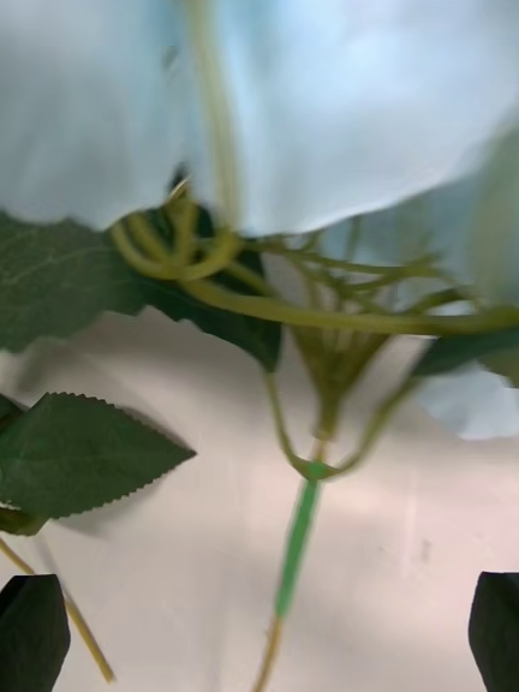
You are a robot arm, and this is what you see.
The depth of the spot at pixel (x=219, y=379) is 6 inches.
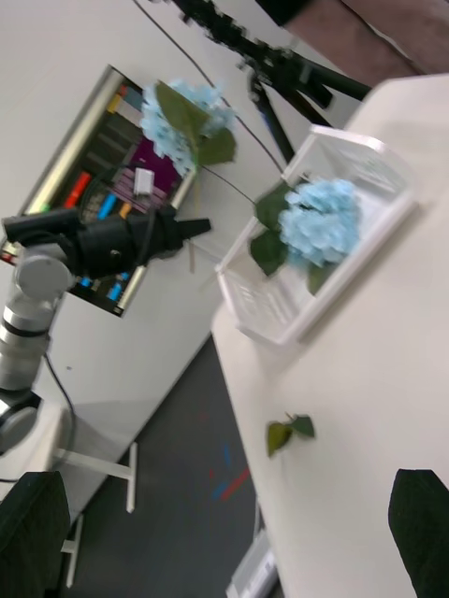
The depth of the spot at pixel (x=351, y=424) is 20 inches.
